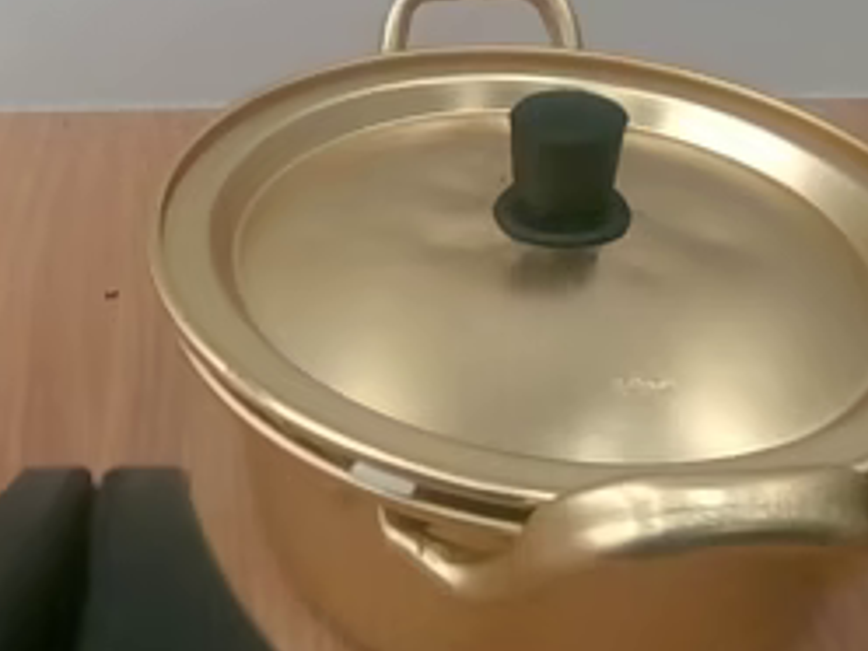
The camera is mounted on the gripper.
Query: Does the lid knob surpass 0.01m in width? Write 1 for yes and 0 for no.
Result: 1
Query: How long is the lid knob at its longest point (metres)? Number only.
Result: 0.03
Query: Quick one: depth of the lid knob (metres)? Number only.
Result: 0.27
